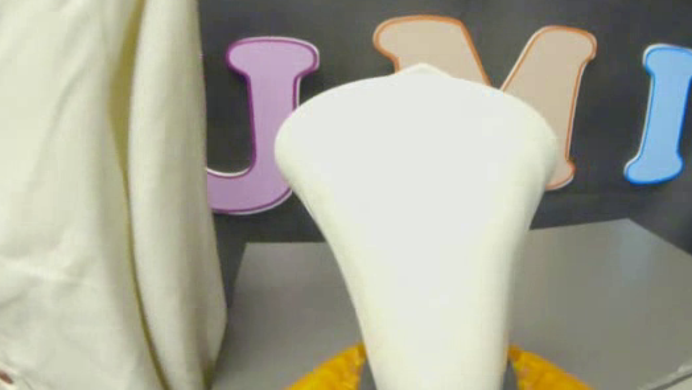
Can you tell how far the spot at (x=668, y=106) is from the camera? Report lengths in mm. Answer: 620 mm.
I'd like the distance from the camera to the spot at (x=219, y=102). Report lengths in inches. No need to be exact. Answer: 24 in.
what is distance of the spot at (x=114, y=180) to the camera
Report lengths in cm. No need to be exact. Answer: 21 cm.
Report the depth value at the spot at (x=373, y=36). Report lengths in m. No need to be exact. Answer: 0.56 m.
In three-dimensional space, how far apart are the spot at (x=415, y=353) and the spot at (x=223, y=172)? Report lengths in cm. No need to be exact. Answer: 58 cm.
